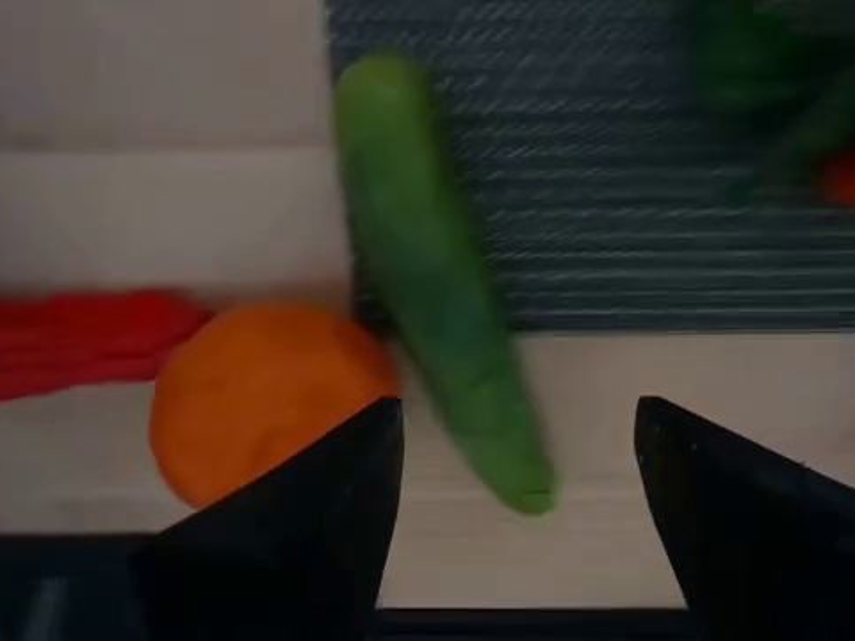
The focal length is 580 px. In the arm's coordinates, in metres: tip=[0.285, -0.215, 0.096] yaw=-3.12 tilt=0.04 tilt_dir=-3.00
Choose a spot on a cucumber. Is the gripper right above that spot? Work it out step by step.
Cucumber: at (431, 283)
Going straight down, the gripper lands at: (495, 303)
Error right in the picture ≈ -0.019 m
Error up in the picture ≈ 0.007 m
Picture right, in the arm's axes = (cos(yaw), sin(yaw)) = (cos(-3.12), sin(-3.12)) = (-1.000, -0.022)
Picture up, in the arm's axes = (-sin(yaw), cos(yaw)) = (0.022, -1.000)
Move = error right · picture right + error up · picture up = -0.019 · (-1.000, -0.022) + 0.007 · (0.022, -1.000) = (0.019, -0.007) m
New position = tip + move = (0.285, -0.215) + (0.019, -0.007) = (0.304, -0.222) m
Length of the move = √(0.019² + (-0.007)²) = 0.02025 m
Lined up (within 0.02 m)? 0.02025 ≥ 0.02, so no
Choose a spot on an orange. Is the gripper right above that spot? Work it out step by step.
Orange: at (255, 392)
Going straight down, the gripper lands at: (495, 303)
Error right in the picture ≈ -0.070 m
Error up in the picture ≈ -0.018 m
Picture right, in the arm's axes = (cos(yaw), sin(yaw)) = (cos(-3.12), sin(-3.12)) = (-1.000, -0.022)
Picture up, in the arm's axes = (-sin(yaw), cos(yaw)) = (0.022, -1.000)
Move = error right · picture right + error up · picture up = -0.070 · (-1.000, -0.022) + (-0.018) · (0.022, -1.000) = (0.070, 0.020) m
New position = tip + move = (0.285, -0.215) + (0.070, 0.020) = (0.355, -0.195) m
Length of the move = √(0.070² + 0.020²) = 0.073 m
Lined up (within 0.02 m)? 0.073 ≥ 0.02, so no
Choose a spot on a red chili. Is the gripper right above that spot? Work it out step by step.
Red chili: at (22, 339)
Going straight down, the gripper lands at: (495, 303)
Error right in the picture ≈ -0.155 m
Error up in the picture ≈ -0.012 m
Picture right, in the arm's axes = (cos(yaw), sin(yaw)) = (cos(-3.12), sin(-3.12)) = (-1.000, -0.022)
Picture up, in the arm's axes = (-sin(yaw), cos(yaw)) = (0.022, -1.000)
Move = error right · picture right + error up · picture up = -0.155 · (-1.000, -0.022) + (-0.012) · (0.022, -1.000) = (0.155, 0.015) m
New position = tip + move = (0.285, -0.215) + (0.155, 0.015) = (0.440, -0.200) m
Length of the move = √(0.155² + 0.015²) = 0.156 m
Lined up (within 0.02 m)? 0.156 ≥ 0.02, so no
